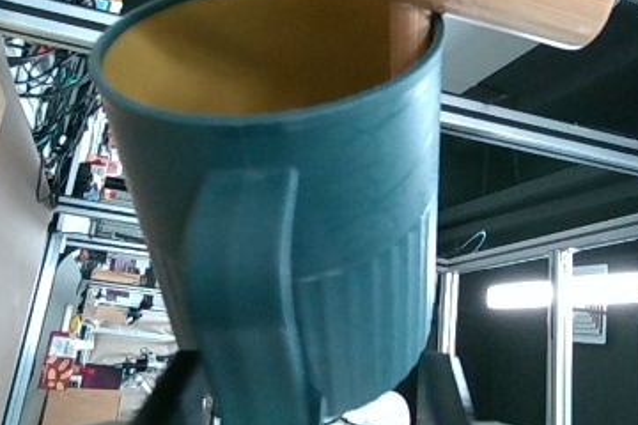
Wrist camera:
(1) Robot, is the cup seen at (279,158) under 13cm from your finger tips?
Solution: Yes
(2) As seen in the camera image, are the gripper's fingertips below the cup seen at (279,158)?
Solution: Yes
